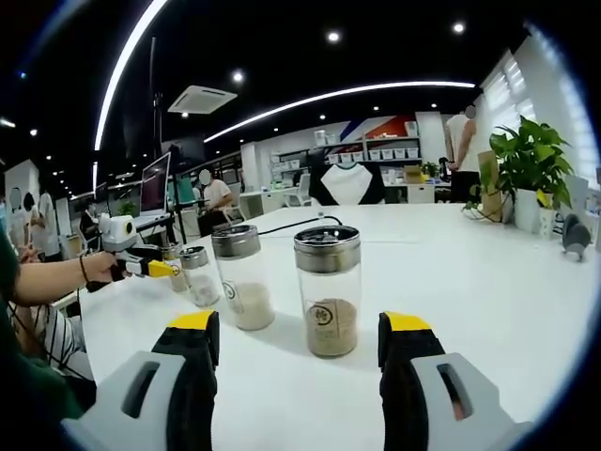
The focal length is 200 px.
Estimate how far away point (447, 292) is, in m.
0.213
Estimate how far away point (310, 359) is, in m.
0.163
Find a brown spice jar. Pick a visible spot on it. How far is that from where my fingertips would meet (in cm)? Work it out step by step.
Where the fingertips would meet: pixel (315, 306), depth: about 12.8 cm
Brown spice jar: pixel (329, 289), depth: about 14.5 cm
Forward = object depth - fingertip depth = 14.5 - 12.8 = 1.7 cm
Right of the fingertips: about 1.2 cm
Down from the fingertips: about -0.6 cm
Distance = sqrt(forward^2 + right^2 + down^2) = sqrt(1.7^2 + 1.2^2 + (-0.6)^2) = 2.2 cm
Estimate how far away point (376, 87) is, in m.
2.746
